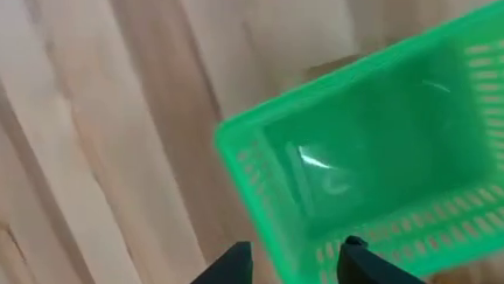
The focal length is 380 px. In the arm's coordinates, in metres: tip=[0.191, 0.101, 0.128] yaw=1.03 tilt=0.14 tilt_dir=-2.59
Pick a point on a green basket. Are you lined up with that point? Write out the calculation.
Green basket: pixel (408, 154)
Where the gripper would land: (306, 158)
Error right in the picture ≈ 0.063 m
Error up in the picture ≈ 0.003 m
Picture right, in the arm's axes = (cos(yaw), sin(yaw)) = (cos(1.03), sin(1.03)) = (0.515, 0.857)
Picture up, in the arm's axes = (-sin(yaw), cos(yaw)) = (-0.857, 0.515)
Move = error right × picture right + error up × picture up = 0.063 × (0.515, 0.857) + 0.003 × (-0.857, 0.515) = (0.030, 0.056) m
Target = tip + move = (0.191, 0.101) + (0.030, 0.056) = (0.221, 0.157) m
Length of the move = √(0.030² + 0.056²) = 0.064 m
Lined up (within 0.02 m)? 0.064 ≥ 0.02, so no
